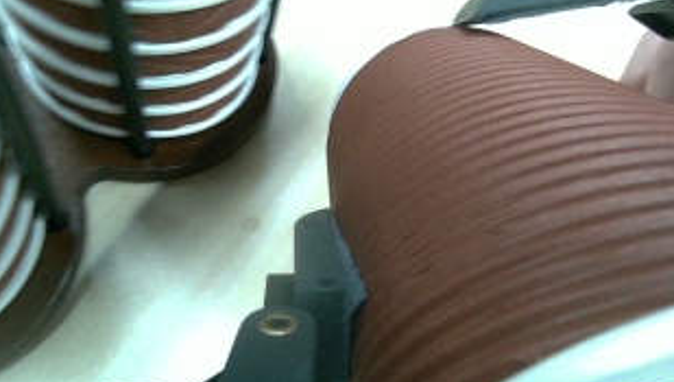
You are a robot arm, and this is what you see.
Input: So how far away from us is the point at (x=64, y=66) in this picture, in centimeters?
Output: The point at (x=64, y=66) sits 13.1 centimeters from the camera.
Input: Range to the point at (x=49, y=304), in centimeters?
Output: The z-distance from the camera to the point at (x=49, y=304) is 13.5 centimeters.
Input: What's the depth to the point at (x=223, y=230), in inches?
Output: The z-distance from the camera to the point at (x=223, y=230) is 6.8 inches.
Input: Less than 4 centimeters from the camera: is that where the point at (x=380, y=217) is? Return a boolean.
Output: False
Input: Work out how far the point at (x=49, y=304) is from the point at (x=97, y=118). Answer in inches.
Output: A string stretched from the point at (x=49, y=304) to the point at (x=97, y=118) would measure 2.4 inches.
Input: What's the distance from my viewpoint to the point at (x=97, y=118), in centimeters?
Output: The distance between the lens and the point at (x=97, y=118) is 15.3 centimeters.
